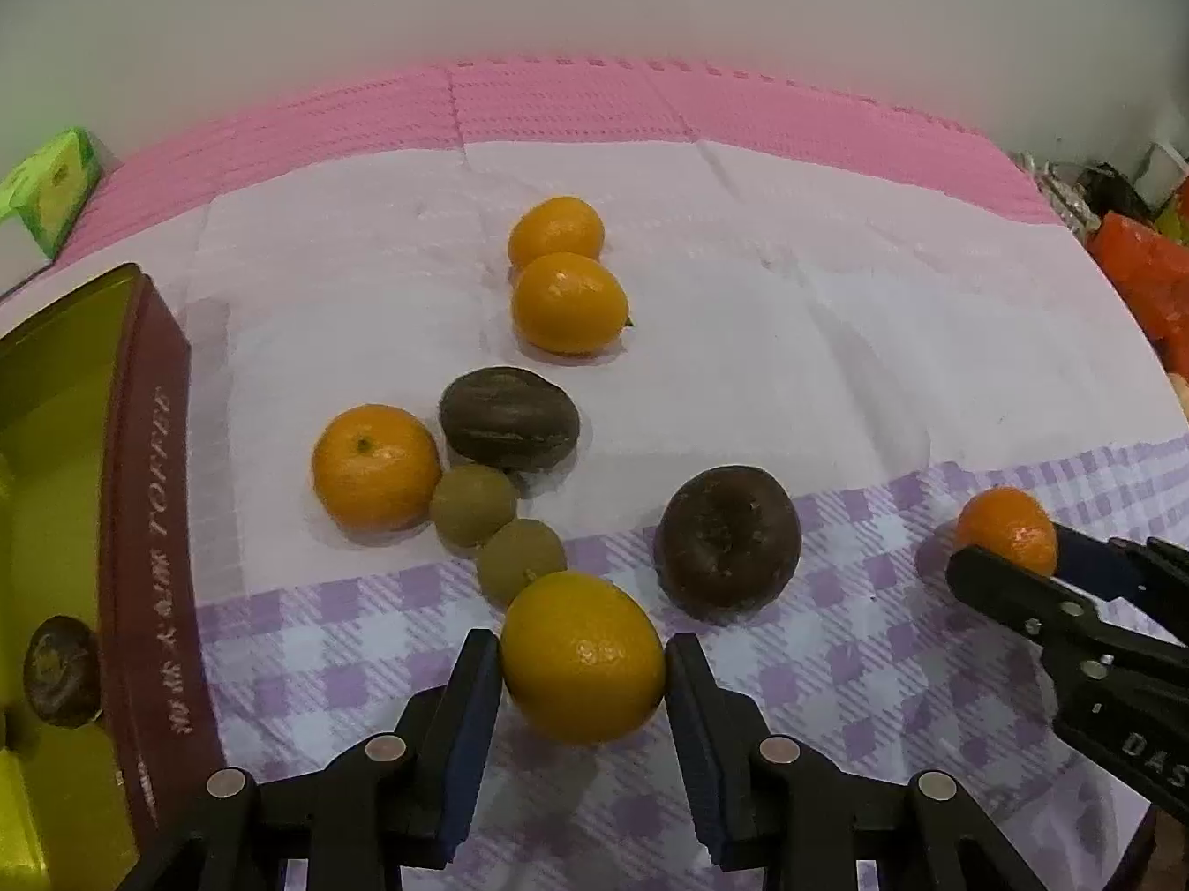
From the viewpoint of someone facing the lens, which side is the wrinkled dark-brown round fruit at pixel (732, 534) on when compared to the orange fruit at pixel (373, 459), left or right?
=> left
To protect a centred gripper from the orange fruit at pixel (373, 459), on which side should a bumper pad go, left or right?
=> left
